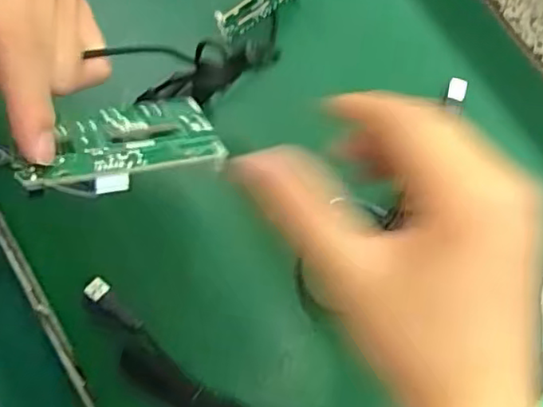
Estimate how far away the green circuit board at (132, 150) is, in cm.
25.0
